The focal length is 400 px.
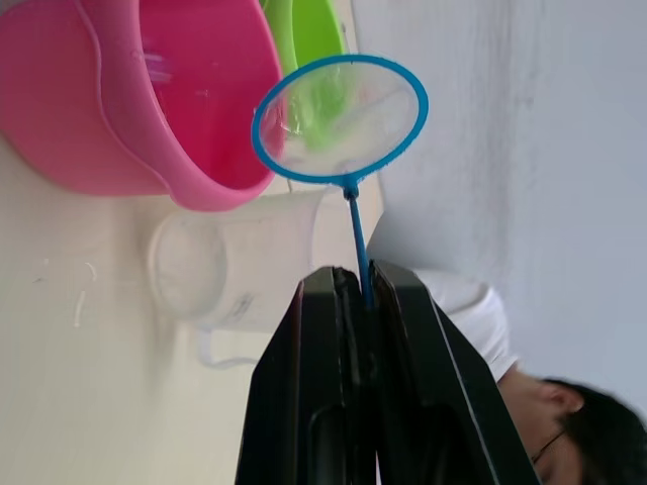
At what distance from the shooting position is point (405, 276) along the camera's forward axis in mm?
79

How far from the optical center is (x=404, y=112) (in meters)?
0.169

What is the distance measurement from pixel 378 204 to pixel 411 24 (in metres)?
0.338

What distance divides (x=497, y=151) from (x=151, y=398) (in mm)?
698

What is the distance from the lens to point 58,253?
0.196m

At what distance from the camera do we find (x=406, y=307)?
6.9cm

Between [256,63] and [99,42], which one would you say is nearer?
[99,42]

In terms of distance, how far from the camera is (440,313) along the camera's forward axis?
0.072 m

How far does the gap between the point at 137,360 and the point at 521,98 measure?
69.8 cm

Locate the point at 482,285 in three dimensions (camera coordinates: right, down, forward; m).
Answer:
(0.345, 0.099, 0.853)

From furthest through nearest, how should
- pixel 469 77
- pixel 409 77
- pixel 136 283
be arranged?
pixel 469 77 > pixel 136 283 > pixel 409 77

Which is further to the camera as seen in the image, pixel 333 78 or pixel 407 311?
pixel 333 78

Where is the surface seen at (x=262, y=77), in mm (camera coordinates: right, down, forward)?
(-33, -89, 215)

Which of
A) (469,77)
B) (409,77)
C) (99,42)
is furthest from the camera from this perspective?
(469,77)

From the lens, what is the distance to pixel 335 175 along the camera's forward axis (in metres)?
0.163

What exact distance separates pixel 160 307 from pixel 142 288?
1.9 cm

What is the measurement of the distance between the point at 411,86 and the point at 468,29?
0.584 metres

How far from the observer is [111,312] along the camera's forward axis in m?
0.227

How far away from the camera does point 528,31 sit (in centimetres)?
61.6

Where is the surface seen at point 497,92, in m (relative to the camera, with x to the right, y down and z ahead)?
(0.302, -0.254, 0.678)

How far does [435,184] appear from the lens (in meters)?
0.804

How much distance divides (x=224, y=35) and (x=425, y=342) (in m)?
0.202

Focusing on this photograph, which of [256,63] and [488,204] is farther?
[488,204]
